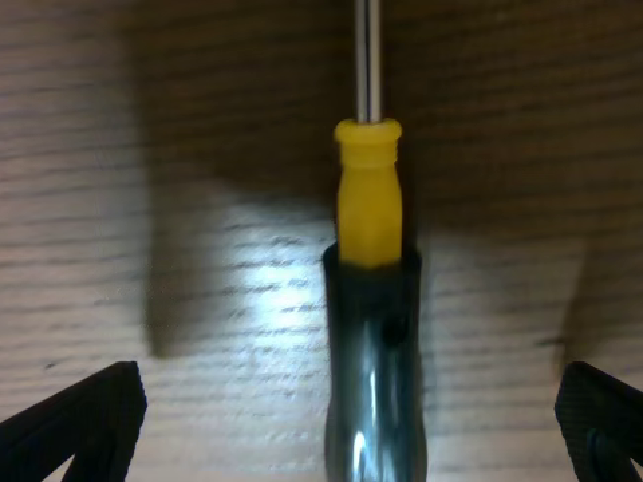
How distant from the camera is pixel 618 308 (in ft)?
0.292

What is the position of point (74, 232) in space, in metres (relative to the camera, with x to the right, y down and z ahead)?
(-0.052, -0.002, 0.095)

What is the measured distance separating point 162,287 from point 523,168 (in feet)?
0.260

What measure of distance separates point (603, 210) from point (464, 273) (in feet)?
0.095

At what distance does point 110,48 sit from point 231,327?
0.200 ft

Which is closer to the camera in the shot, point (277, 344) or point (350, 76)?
point (350, 76)

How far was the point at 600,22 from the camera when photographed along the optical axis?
6.7 cm

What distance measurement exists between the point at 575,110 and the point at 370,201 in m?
0.039

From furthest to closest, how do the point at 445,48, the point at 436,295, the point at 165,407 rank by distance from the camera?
the point at 165,407 → the point at 436,295 → the point at 445,48

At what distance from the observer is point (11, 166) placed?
90mm

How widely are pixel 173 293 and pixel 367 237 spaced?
0.049 m

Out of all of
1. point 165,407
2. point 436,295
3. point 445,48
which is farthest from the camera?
point 165,407

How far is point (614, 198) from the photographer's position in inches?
3.10

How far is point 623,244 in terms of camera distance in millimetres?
83

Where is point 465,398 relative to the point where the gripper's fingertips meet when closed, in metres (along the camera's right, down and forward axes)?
(0.030, 0.004, 0.010)

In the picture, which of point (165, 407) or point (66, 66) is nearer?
point (66, 66)

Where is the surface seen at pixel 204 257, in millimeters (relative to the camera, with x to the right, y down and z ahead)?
(-25, 4, 94)

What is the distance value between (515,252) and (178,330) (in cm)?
7.7

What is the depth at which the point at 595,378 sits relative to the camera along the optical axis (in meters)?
0.082

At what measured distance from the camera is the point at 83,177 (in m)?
0.089

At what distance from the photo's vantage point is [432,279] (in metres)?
0.091

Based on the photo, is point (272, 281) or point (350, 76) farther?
point (272, 281)

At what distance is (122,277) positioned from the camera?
99 millimetres

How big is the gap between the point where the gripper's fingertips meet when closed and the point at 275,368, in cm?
2.1

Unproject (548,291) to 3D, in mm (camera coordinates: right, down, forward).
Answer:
(48, 11, 89)

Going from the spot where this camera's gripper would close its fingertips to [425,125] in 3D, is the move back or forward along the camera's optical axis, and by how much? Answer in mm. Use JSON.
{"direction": "back", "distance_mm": 18}

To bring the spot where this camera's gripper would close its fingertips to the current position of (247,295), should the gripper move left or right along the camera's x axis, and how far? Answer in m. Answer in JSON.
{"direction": "left", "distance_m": 0.022}
